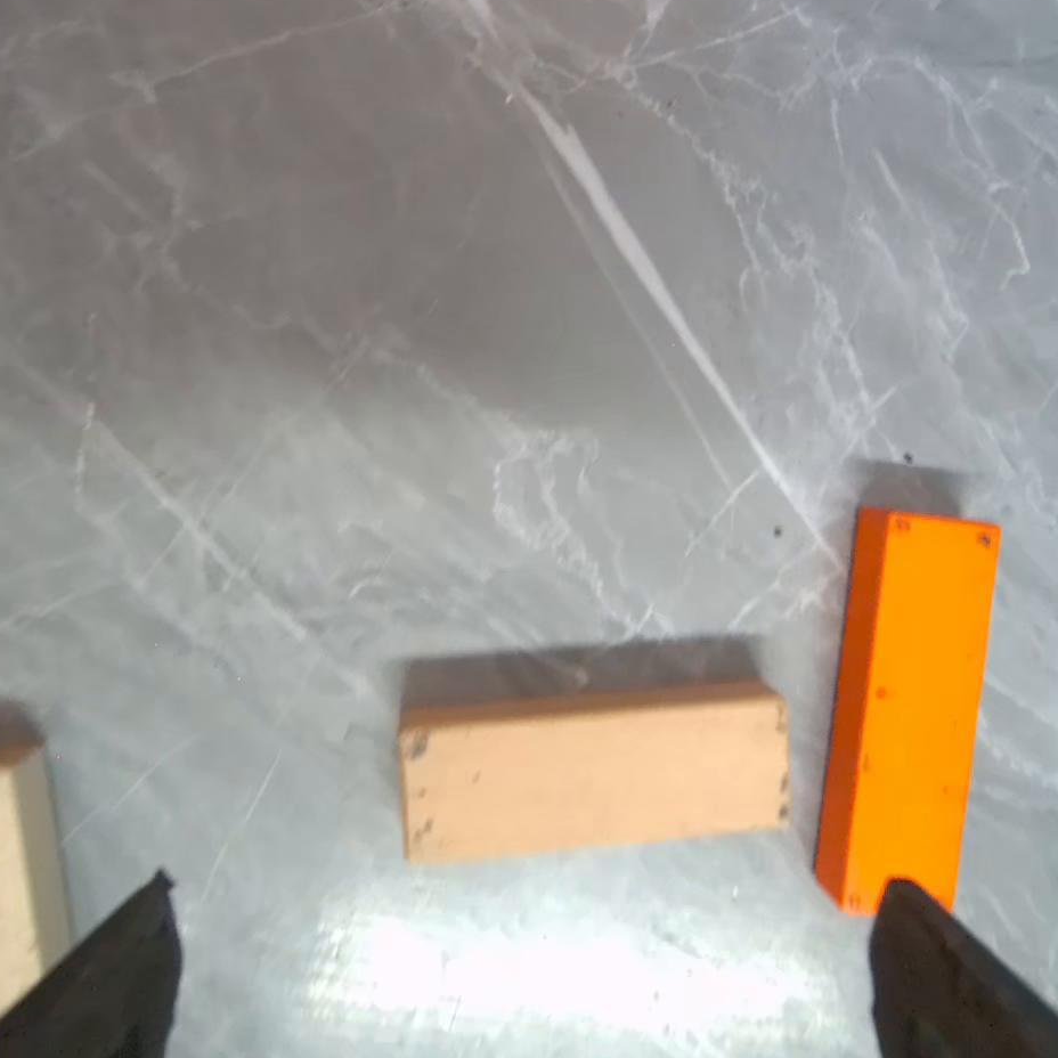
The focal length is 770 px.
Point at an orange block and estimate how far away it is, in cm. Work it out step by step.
Position in the image: (925, 562)
Endpoints: (836, 707), (975, 724)
Apparent size = sqrt((975 - 836)^2 + (724 - 707)^2) = 140 px
Real size ≈ 3.2 cm
Depth = focal length * real size / apparent size = 770 * 3.2 / 140 = 17.6 cm
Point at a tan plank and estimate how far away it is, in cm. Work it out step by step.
Position in the image: (537, 775)
Endpoints: (402, 789), (787, 754)
Apparent size = sqrt((787 - 402)^2 + (789 - 754)^2) = 387 px
Real size ≈ 8.8 cm
Depth = focal length * real size / apparent size = 770 * 8.8 / 387 = 17.5 cm
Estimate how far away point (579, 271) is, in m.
0.182
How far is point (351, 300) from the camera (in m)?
0.176
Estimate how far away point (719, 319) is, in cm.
18.6
